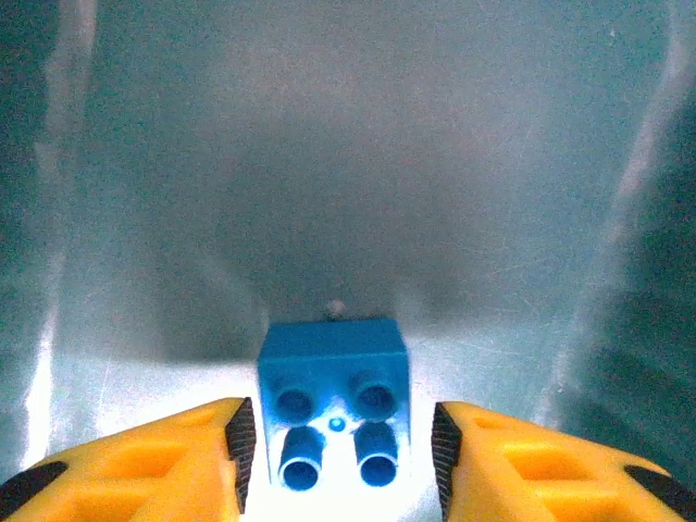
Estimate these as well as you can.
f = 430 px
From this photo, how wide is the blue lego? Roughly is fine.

3 centimetres

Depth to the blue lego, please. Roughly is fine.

9 centimetres

